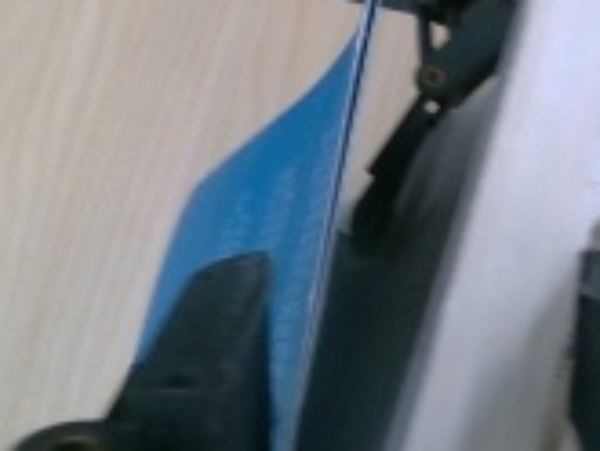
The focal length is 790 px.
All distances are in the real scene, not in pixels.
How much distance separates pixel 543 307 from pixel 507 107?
0.107 feet

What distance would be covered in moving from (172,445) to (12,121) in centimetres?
35.0

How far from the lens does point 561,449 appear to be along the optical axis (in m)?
0.121

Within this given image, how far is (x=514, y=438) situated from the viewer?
0.121 meters

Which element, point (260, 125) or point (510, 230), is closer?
point (510, 230)

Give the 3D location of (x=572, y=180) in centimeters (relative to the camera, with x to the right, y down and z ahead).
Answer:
(4.5, -0.7, 12.7)

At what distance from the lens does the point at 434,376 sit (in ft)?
0.388

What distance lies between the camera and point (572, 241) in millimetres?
127

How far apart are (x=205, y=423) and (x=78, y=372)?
0.284 m

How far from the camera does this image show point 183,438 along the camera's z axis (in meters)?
0.074

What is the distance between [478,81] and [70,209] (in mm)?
235

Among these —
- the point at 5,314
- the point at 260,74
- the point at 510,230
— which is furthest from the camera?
the point at 260,74

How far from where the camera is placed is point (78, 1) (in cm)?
42.0

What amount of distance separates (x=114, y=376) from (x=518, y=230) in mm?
251

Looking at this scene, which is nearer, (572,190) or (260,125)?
(572,190)

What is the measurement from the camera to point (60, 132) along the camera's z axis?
1.277 feet

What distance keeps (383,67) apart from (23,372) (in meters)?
0.219

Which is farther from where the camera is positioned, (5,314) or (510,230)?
(5,314)

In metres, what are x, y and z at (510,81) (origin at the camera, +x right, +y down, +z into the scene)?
(0.034, -0.023, 0.125)

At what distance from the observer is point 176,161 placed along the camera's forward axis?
37.9 centimetres

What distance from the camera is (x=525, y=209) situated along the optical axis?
4.90 inches

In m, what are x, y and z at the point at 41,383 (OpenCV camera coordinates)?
(-0.109, 0.068, 0.340)

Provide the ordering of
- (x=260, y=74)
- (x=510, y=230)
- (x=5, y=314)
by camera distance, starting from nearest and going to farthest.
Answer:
(x=510, y=230) < (x=5, y=314) < (x=260, y=74)
